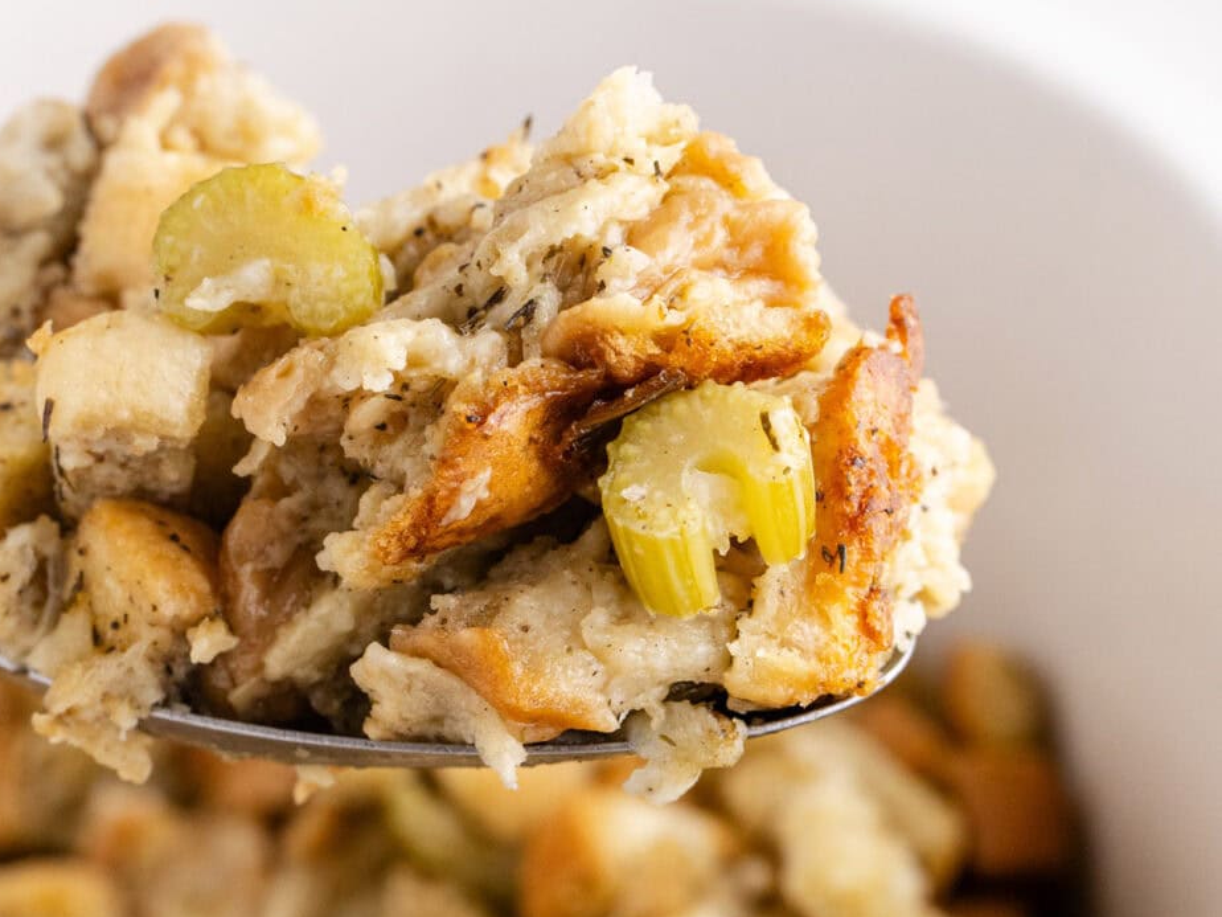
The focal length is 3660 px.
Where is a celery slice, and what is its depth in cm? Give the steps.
Position in the image: (705, 490)
Endpoints: (624, 576), (791, 402)
Size in pixels = sqrt((791 - 624)**2 + (576 - 402)**2) = 241 px
Actual size ~ 1.8 cm
Depth = focal length * actual size / size in pixels = 3660 * 1.8 / 241 = 27.3 cm
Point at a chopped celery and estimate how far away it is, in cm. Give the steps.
Position in the image: (263, 254)
Endpoints: (154, 241), (381, 271)
Size in pixels = sqrt((381 - 154)**2 + (271 - 241)**2) = 229 px
Actual size ~ 1.8 cm
Depth = focal length * actual size / size in pixels = 3660 * 1.8 / 229 = 28.8 cm
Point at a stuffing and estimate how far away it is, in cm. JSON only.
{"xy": [382, 428], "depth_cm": 28.3}
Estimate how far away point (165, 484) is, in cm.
29.8
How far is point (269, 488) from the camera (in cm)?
29.5
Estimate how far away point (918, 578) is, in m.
0.291
